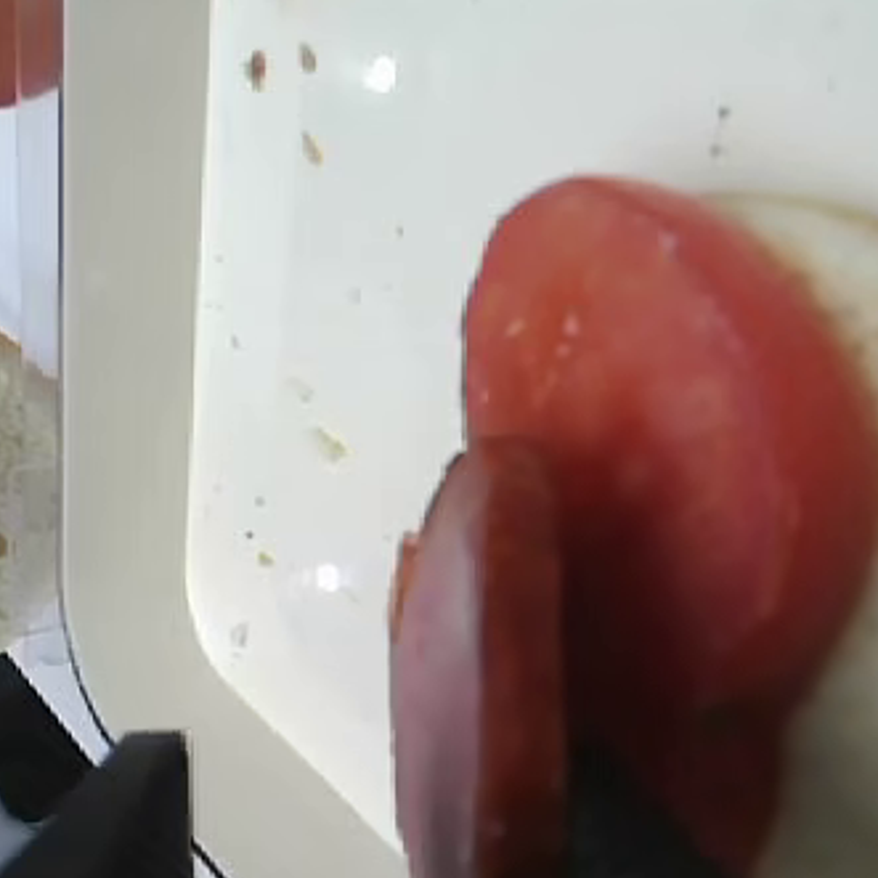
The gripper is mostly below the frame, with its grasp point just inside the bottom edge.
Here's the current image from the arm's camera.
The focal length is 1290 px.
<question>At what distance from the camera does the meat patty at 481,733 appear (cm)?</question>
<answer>10.5</answer>
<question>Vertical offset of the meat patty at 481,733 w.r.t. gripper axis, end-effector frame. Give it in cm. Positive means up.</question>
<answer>+1.7</answer>
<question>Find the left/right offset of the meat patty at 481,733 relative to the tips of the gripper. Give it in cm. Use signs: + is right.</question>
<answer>+0.9</answer>
